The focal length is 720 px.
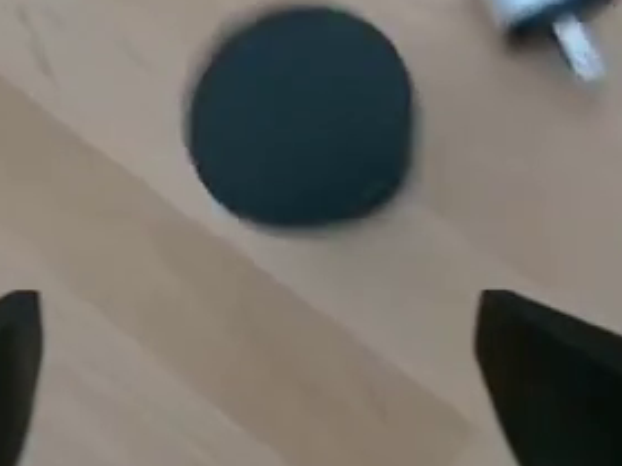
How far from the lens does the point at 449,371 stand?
0.777ft

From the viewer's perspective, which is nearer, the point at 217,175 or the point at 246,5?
the point at 217,175

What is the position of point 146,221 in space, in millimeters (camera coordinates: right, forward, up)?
(-58, 248, 4)

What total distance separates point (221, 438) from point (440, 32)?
0.150 m

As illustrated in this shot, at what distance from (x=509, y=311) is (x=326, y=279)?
138 millimetres

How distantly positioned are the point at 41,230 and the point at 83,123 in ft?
0.139

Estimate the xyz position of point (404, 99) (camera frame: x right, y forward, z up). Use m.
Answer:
(0.017, 0.141, 0.025)

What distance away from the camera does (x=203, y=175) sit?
145mm

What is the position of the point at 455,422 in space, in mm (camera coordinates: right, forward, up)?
(43, 237, -58)

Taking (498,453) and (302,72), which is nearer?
(302,72)

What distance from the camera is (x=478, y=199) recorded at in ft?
0.767

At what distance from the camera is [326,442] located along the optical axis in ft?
0.796

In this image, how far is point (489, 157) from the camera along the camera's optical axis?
233 mm

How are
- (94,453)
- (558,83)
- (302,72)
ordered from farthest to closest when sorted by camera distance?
(94,453) > (558,83) > (302,72)

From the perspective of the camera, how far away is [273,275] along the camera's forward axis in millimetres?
243

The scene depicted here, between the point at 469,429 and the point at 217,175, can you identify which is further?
the point at 469,429

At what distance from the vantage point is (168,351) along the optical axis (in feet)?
0.816

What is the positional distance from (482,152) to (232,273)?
0.088 metres

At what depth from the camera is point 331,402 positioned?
24.2cm

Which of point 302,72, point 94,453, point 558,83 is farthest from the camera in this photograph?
point 94,453

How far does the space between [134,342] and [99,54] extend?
4.05 inches

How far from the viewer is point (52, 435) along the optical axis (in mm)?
256
